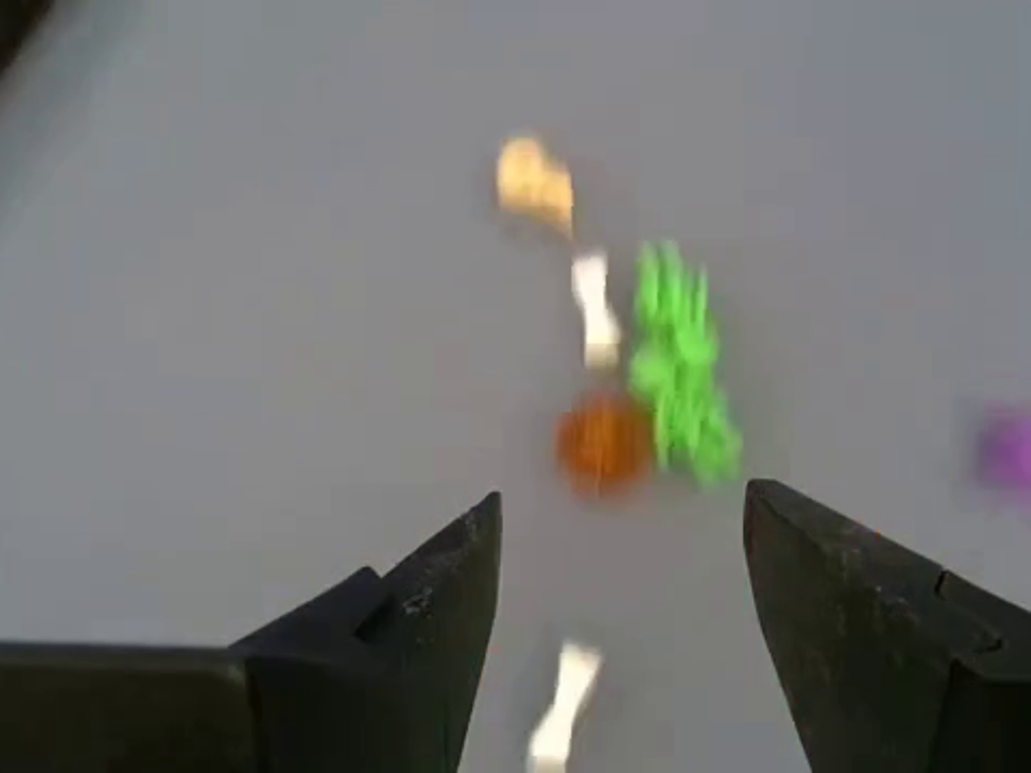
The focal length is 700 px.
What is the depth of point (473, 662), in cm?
8.8
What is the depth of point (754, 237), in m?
0.191
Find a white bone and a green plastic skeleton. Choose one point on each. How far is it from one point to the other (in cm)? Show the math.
White bone: at (591, 265), depth ≈ 18.5 cm
Green plastic skeleton: at (673, 385), depth ≈ 17.1 cm
Gap in the image plane ≈ 3.7 cm
Depth gap = 18.5 - 17.1 = 1.4 cm
Total distance = √(gap in the image plane² + depth gap²) = √(3.7² + 1.4²) = 4.0 cm
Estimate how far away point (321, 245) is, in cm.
19.2
